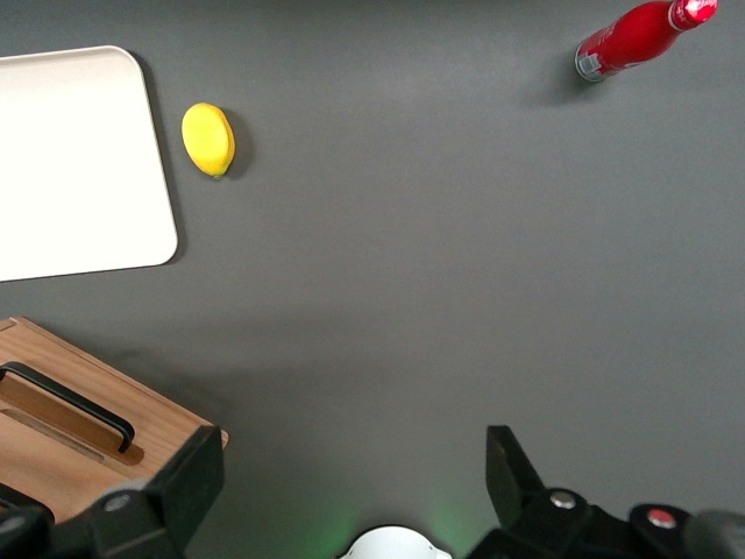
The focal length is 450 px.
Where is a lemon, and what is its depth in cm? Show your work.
Pixel: (205, 127)
Endpoints: (192, 106), (225, 171)
Span in the image = √((225 - 192)² + (171 - 106)²) = 73 px
Actual span ≈ 8.2 cm
Distance from the camera = focal length × actual span / span in the image = 450 × 8.2 / 73 = 50.5 cm
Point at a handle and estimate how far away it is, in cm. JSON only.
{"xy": [25, 372], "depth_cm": 50.0}
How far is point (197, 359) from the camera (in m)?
0.637
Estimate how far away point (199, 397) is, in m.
0.652
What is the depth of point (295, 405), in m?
0.654
